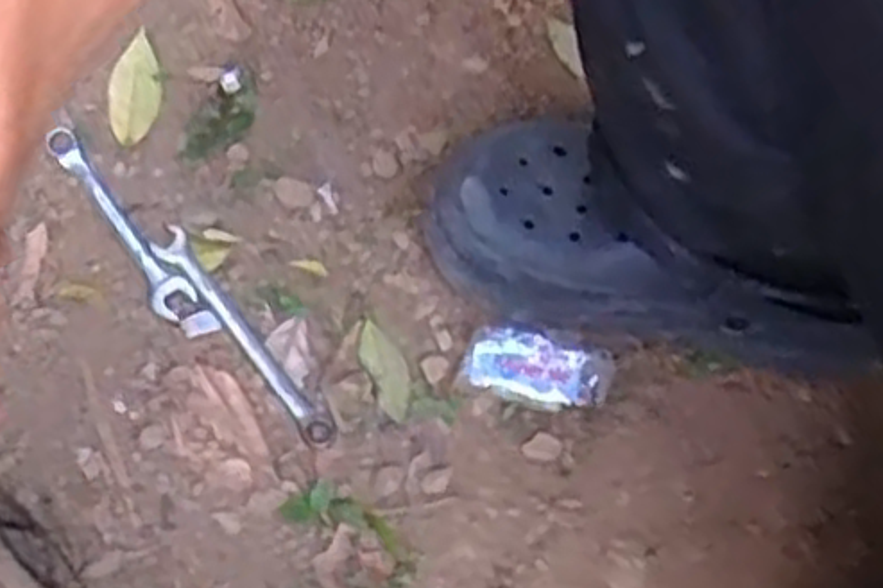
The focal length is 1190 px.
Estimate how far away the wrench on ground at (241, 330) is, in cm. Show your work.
Endpoints: (168, 227), (333, 439)
Physical size ≈ 15.8 cm
Size in pixels = √((333 - 168)² + (439 - 227)²) = 269 px
Depth = focal length × physical size / size in pixels = 1190 × 15.8 / 269 = 69.9 cm
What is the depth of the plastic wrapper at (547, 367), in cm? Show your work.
Endpoints: (467, 350), (610, 384)
Physical size ≈ 8.5 cm
Size in pixels = √((610 - 467)² + (384 - 350)²) = 147 px
Depth = focal length × physical size / size in pixels = 1190 × 8.5 / 147 = 68.8 cm
